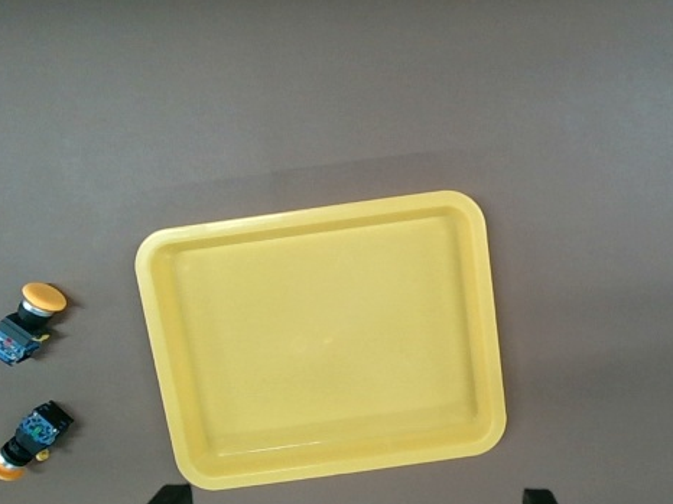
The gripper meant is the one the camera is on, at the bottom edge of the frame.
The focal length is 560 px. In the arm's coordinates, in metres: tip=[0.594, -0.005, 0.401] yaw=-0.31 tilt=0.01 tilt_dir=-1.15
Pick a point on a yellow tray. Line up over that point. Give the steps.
Yellow tray: pixel (325, 337)
Going straight down, the gripper lands at: (383, 306)
Offset right in the image ≈ -0.059 m
Offset up in the image ≈ -0.030 m
Image right, in the arm's axes = (cos(yaw), sin(yaw)) = (cos(-0.31), sin(-0.31)) = (0.952, -0.305)
Image up, in the arm's axes = (-sin(yaw), cos(yaw)) = (0.305, 0.952)
Move = offset right · image right + offset up · image up = -0.059 · (0.952, -0.305) + (-0.030) · (0.305, 0.952) = (-0.065, -0.011) m
Goal = tip + move = (0.594, -0.005) + (-0.065, -0.011) = (0.529, -0.016) m
Length of the move = √((-0.065)² + (-0.011)²) = 0.066 m
Lined up before the move (within 0.02 m)? 0.066 ≥ 0.02, so no
